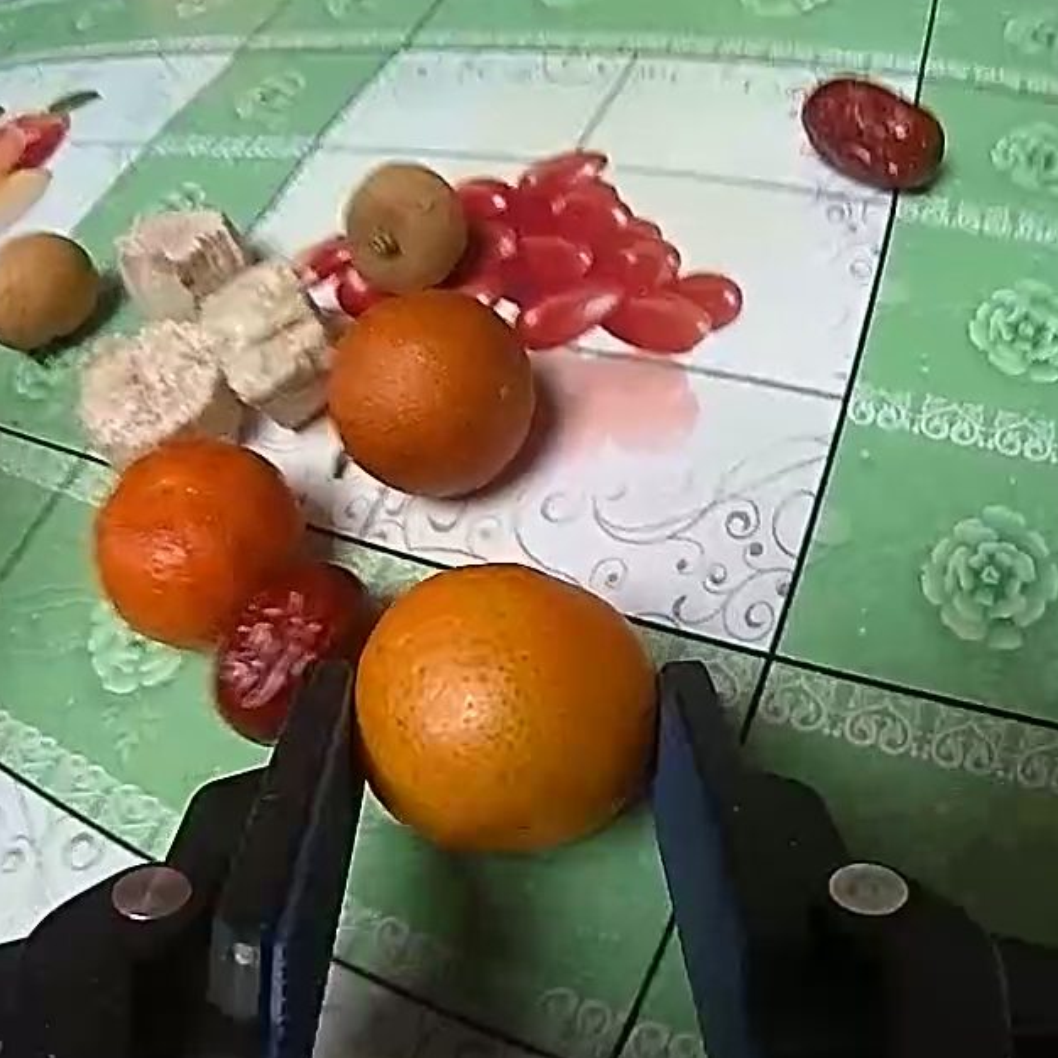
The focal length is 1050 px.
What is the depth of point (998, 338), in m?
0.161
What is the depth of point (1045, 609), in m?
0.130
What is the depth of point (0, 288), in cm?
21.0
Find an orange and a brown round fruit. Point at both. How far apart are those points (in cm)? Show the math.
Orange: at (499, 690), depth ≈ 10.5 cm
Brown round fruit: at (406, 225), depth ≈ 18.9 cm
Gap across the image ≈ 6.6 cm
Depth gap = 18.9 - 10.5 = 8.4 cm
Straight-line distance = √(gap across the image² + depth gap²) = √(6.6² + 8.4²) = 10.7 cm
